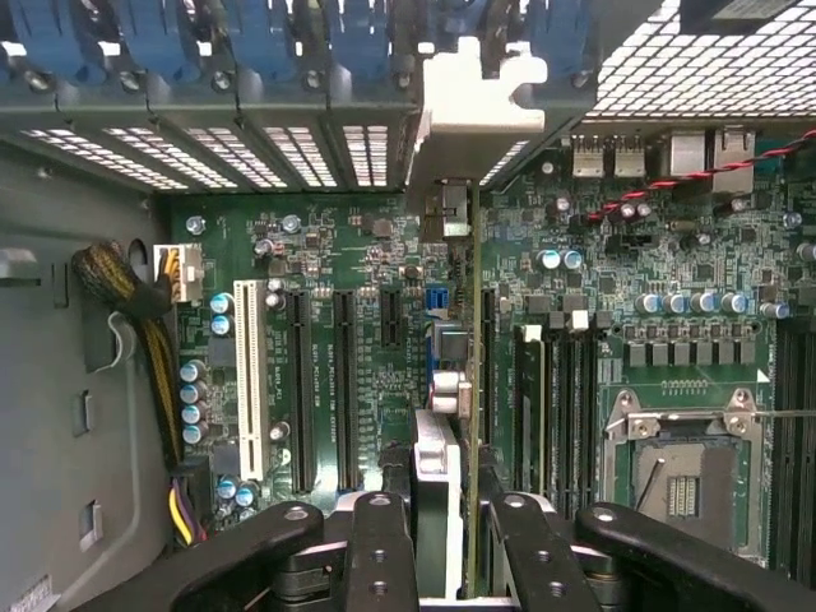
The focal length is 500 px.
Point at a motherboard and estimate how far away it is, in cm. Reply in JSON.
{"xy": [627, 321], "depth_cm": 22.8}
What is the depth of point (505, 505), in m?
0.110
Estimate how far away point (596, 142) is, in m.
0.207
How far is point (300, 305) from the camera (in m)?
0.218
